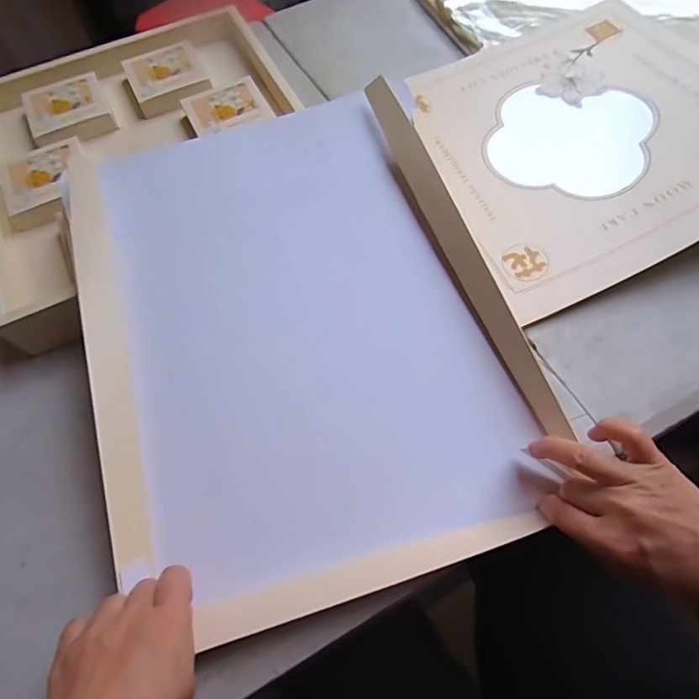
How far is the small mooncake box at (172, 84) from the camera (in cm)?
57.6
